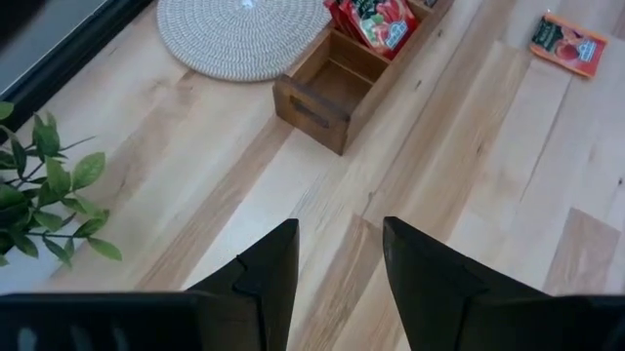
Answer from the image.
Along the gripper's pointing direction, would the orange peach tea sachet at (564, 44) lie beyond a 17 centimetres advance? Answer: yes
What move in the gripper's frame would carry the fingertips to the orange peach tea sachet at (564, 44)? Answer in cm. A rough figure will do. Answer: right 27 centimetres, then up 8 centimetres, then forward 28 centimetres
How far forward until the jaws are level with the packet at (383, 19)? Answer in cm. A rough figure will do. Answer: 22 centimetres
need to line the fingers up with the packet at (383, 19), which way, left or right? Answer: right
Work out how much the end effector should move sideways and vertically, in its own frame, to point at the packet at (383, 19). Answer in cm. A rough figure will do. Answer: right 5 centimetres, then up 9 centimetres
